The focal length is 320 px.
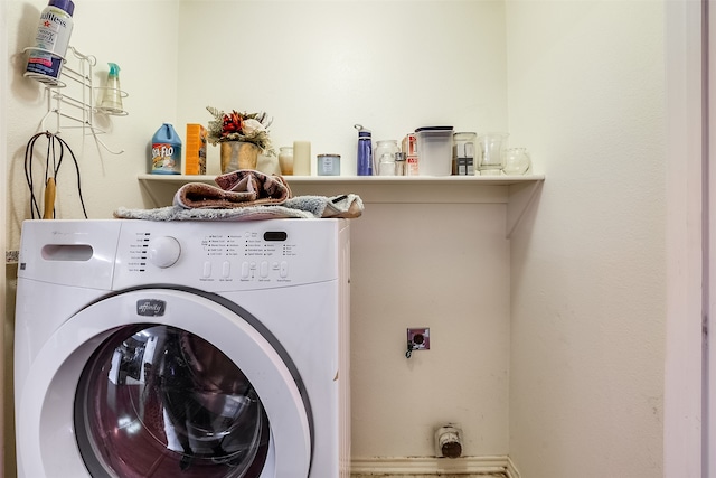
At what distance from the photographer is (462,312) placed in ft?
4.50

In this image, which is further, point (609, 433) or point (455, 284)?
point (455, 284)

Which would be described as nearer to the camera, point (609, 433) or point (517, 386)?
point (609, 433)

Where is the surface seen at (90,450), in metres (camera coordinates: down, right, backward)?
(0.46, -0.58, -0.69)

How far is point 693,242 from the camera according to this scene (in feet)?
1.84

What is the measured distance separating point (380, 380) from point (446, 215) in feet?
2.51

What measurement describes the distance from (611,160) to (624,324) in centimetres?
40

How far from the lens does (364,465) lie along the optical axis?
1348mm

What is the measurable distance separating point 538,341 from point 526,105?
886mm

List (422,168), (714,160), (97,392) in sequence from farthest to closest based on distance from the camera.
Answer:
(422,168), (97,392), (714,160)

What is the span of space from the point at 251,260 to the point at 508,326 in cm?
119

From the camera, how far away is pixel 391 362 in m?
1.37

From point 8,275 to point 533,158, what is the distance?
158 cm

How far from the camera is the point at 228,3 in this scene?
1396 millimetres

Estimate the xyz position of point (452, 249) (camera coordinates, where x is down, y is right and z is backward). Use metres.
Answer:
(0.04, 0.41, -1.37)

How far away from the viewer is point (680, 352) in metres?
0.58

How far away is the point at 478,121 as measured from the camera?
4.52 feet

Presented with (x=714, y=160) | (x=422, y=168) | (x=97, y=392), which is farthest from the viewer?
(x=422, y=168)

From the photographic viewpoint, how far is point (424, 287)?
4.51 ft

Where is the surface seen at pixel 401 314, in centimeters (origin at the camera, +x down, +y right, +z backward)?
(33, 19, -138)

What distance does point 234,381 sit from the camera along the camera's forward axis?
28.0 inches

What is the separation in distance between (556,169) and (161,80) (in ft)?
5.01

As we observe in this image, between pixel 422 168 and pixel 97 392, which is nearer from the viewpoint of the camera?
pixel 97 392
